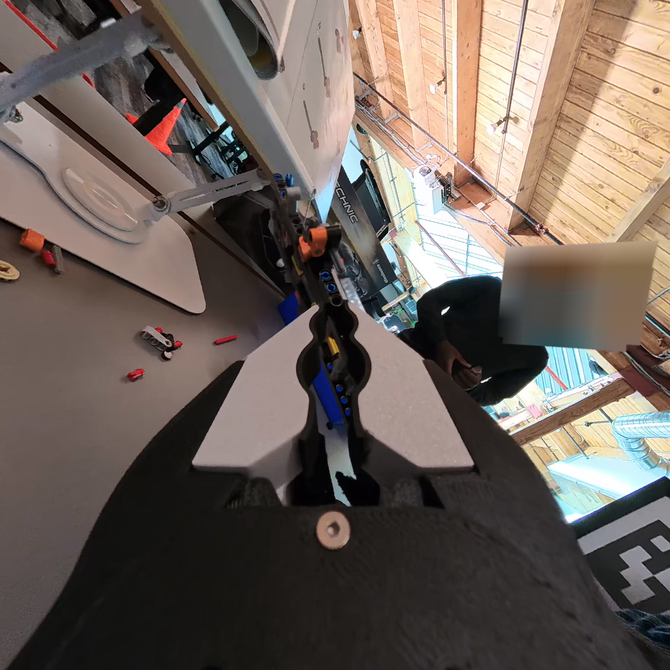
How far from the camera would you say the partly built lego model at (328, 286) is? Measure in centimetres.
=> 14.6 centimetres
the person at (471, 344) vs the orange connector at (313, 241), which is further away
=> the person
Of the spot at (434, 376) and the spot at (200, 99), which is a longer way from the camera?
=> the spot at (200, 99)
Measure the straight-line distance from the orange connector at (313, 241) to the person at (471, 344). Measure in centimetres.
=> 92.1 centimetres
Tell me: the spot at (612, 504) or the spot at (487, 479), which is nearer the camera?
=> the spot at (487, 479)
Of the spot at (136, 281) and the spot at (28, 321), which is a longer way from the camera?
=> the spot at (136, 281)
